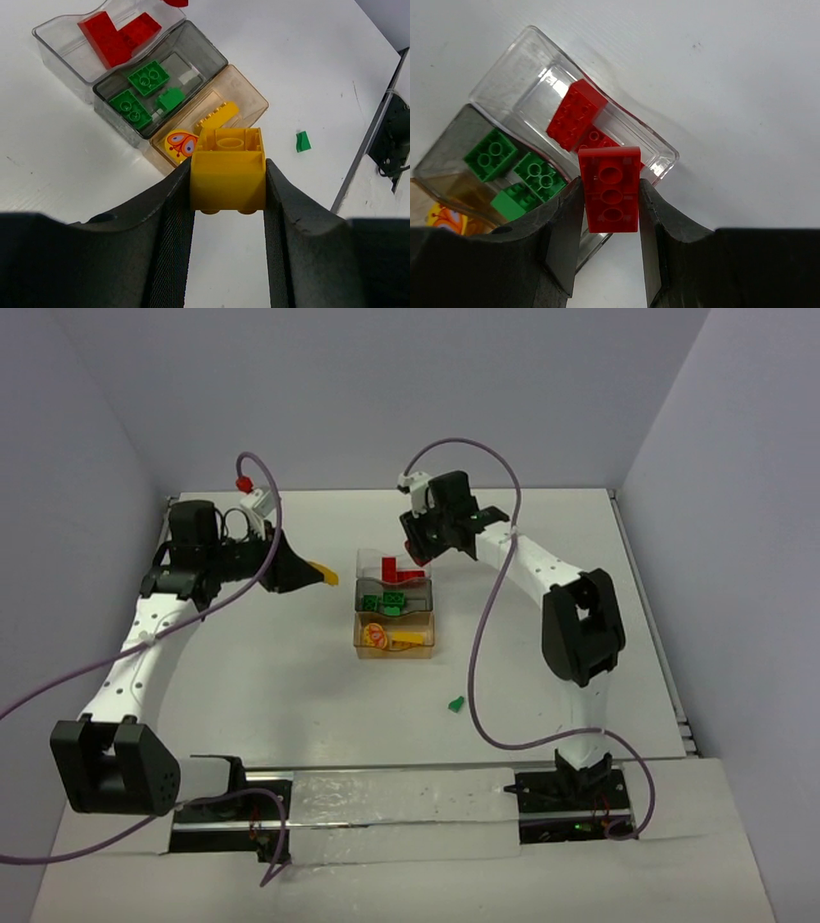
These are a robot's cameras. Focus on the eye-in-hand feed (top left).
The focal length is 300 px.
gripper aperture needed for the yellow brick near column 228, row 170? -> 0.030 m
If I'm looking through this camera, how far away is the yellow brick near column 228, row 170? -> 0.120 m
